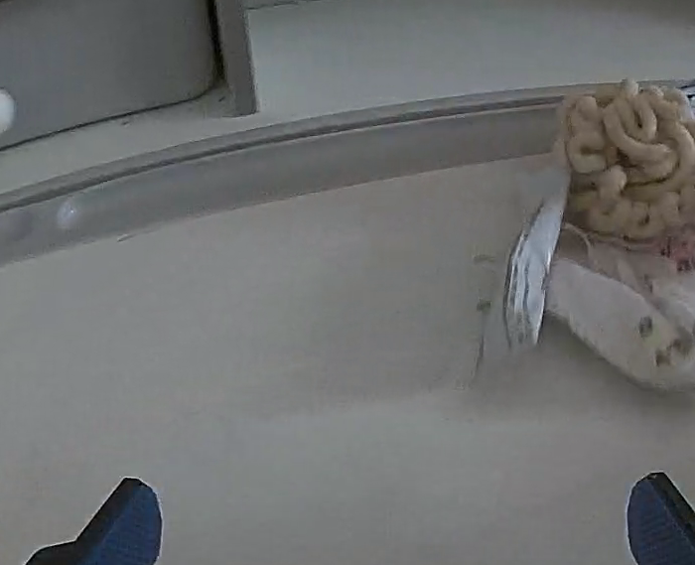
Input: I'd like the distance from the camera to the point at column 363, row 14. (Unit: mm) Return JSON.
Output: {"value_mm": 383}
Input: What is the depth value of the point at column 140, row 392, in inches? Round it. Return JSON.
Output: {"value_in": 8}
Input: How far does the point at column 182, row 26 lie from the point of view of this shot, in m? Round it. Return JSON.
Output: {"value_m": 0.27}
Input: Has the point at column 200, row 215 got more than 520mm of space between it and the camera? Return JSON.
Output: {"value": false}
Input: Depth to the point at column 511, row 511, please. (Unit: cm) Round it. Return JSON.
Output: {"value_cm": 16}
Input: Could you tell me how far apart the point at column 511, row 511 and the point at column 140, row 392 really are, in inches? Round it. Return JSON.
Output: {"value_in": 5}
